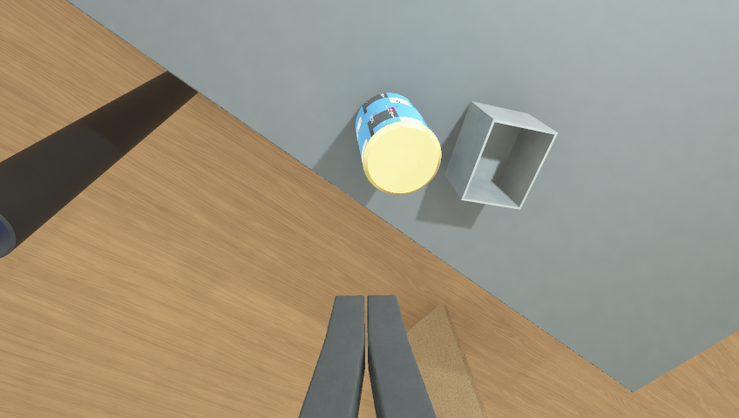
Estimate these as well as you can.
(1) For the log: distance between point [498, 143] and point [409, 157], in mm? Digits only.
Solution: 175
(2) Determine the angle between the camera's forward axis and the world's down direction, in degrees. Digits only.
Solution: 31
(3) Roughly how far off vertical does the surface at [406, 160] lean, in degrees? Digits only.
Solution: 90
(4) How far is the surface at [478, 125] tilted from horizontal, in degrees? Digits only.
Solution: 90
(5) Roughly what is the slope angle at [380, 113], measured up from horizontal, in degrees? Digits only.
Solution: 90
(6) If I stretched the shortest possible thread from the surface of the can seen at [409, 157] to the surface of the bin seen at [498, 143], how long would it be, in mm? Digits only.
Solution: 53
